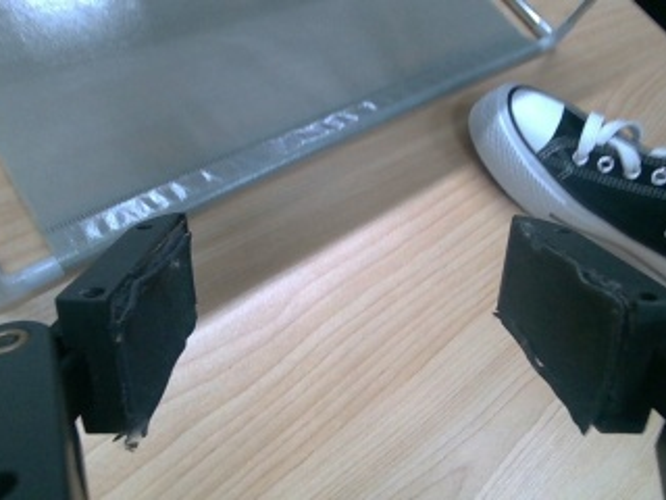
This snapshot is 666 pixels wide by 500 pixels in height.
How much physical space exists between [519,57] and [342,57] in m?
0.17

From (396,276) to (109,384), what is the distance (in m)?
0.22

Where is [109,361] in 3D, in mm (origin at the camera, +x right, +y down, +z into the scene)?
(-36, 18, 72)

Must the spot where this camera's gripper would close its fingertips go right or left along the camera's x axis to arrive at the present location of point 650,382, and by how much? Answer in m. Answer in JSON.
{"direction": "right", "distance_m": 0.051}

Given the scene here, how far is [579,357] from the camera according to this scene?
0.08 metres

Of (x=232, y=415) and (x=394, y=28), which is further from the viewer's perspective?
(x=394, y=28)

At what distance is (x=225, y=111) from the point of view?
0.954 feet

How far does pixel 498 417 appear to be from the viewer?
0.26 meters

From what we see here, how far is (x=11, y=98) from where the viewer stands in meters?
0.25

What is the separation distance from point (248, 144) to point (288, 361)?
0.14 metres

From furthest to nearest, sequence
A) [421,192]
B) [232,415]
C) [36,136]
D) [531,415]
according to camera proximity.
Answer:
[421,192]
[531,415]
[36,136]
[232,415]

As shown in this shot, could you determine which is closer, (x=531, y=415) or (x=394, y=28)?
(x=531, y=415)

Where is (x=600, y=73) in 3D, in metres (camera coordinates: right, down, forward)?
(0.256, -0.168, 0.436)

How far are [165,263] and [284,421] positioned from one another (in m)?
0.16

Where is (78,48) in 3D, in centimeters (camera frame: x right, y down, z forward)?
(-16.0, -12.6, 27.8)

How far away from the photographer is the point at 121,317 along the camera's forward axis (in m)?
0.07

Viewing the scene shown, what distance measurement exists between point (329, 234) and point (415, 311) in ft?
0.23

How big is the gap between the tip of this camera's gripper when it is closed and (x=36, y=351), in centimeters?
6.5

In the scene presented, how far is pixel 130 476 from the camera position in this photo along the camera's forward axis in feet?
0.65

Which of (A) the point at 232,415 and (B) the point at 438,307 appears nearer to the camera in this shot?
(A) the point at 232,415

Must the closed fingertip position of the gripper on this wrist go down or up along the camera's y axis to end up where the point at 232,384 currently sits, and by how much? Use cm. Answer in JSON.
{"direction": "down", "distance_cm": 7.2}

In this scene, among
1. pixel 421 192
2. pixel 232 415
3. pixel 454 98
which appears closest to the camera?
pixel 232 415

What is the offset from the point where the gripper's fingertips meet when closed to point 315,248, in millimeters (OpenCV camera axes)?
(-12, 4, 163)

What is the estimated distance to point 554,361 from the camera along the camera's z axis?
90mm

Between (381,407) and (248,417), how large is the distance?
0.07 m

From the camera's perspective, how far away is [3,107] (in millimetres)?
248

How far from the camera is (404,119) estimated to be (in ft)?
1.10
